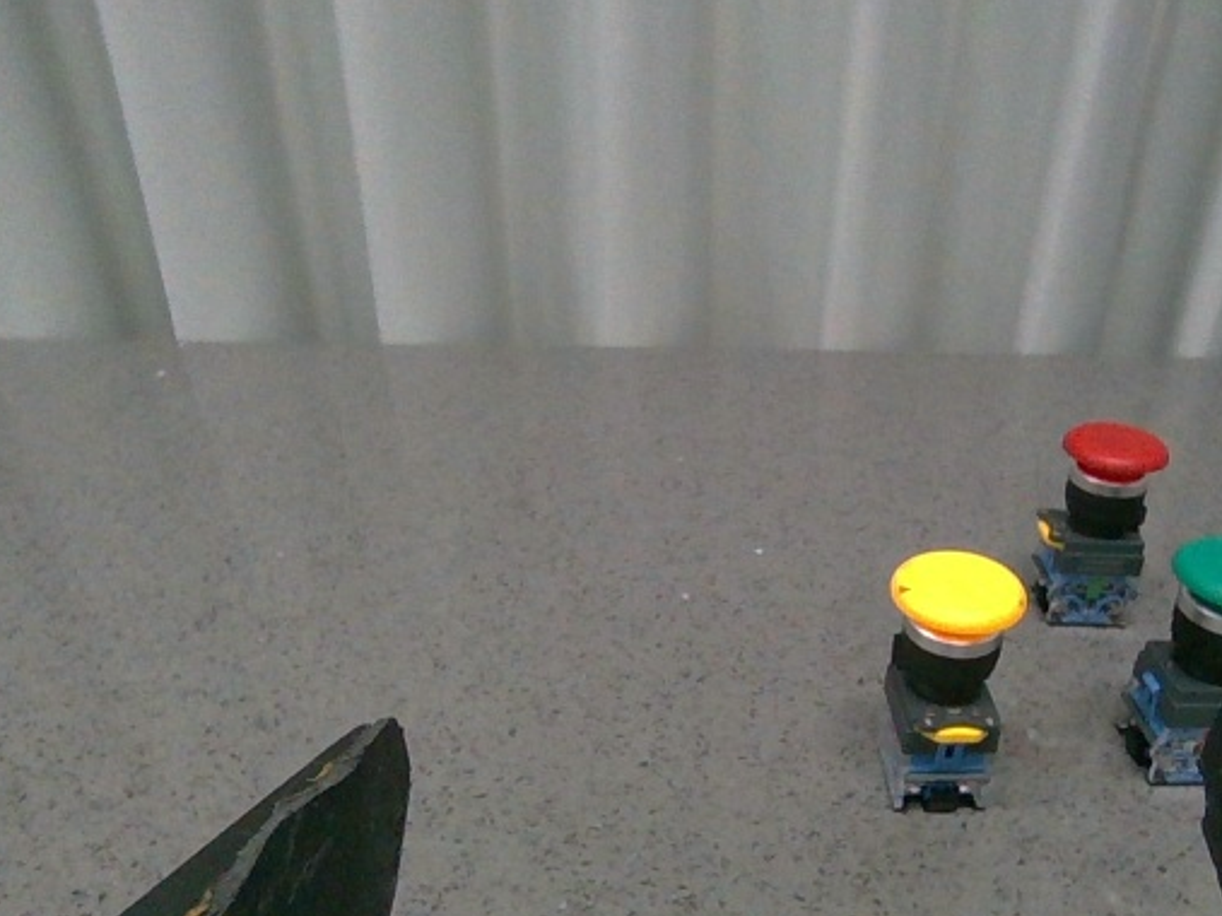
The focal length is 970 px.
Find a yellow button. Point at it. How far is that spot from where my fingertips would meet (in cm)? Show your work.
Where the fingertips would meet: at (784, 742), depth ~ 10.2 cm
Yellow button: at (960, 596), depth ~ 27.3 cm
Forward = object depth - fingertip depth = 27.3 - 10.2 = 17.1 cm
Right of the fingertips ~ 6.5 cm
Down from the fingertips ~ -0.5 cm
Straight-line distance = sqrt(forward**2 + right**2 + down**2) = sqrt(17.1**2 + 6.5**2 + (-0.5)**2) = 18.3 cm
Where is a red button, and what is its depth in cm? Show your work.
Pixel: (1112, 451)
Edges: (1068, 453), (1167, 453)
Size in the image = 1167 - 1068 = 99 px
Real size ~ 3.6 cm
Distance = focal length * real size / size in the image = 970 * 3.6 / 99 = 35.3 cm
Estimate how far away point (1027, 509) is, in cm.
47.5
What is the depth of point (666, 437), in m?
0.555
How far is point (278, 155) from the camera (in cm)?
65.7
